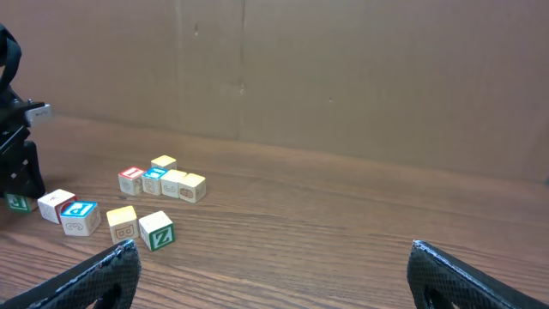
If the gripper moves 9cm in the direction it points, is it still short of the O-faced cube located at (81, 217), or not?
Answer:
yes
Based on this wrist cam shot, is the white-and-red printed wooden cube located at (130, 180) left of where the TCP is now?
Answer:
yes
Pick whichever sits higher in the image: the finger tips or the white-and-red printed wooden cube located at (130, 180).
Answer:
The white-and-red printed wooden cube located at (130, 180) is higher in the image.
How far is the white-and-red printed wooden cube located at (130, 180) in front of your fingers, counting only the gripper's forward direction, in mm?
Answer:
Around 287mm forward.
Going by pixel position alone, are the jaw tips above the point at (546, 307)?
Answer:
Yes.
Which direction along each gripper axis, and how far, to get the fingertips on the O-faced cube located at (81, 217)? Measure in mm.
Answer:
It's 229mm to the left, 135mm down and 194mm forward in the gripper's frame.
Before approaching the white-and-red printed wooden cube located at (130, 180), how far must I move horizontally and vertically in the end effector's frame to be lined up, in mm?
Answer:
Go 213mm to the left and 138mm down.
